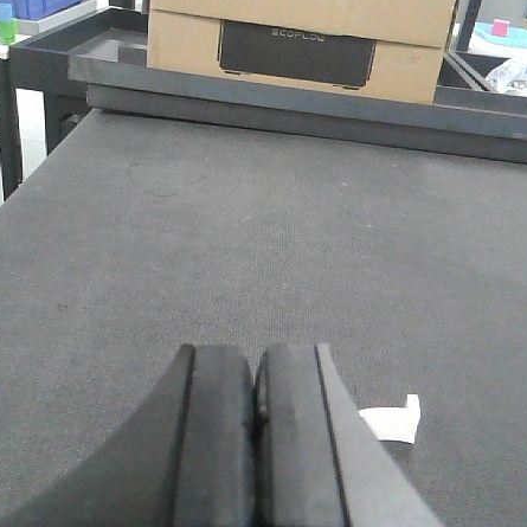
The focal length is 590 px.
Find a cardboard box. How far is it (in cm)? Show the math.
Position in the image: (349, 26)
Endpoints: (149, 21), (447, 31)
Span in pixels = sqrt((447 - 149)**2 + (31 - 21)**2) = 298 px
Actual span ~ 46.0 cm
Depth = focal length * actual span / span in pixels = 590 * 46.0 / 298 = 91.1 cm
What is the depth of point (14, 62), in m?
1.35
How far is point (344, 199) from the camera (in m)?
0.78
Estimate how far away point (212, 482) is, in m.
0.07
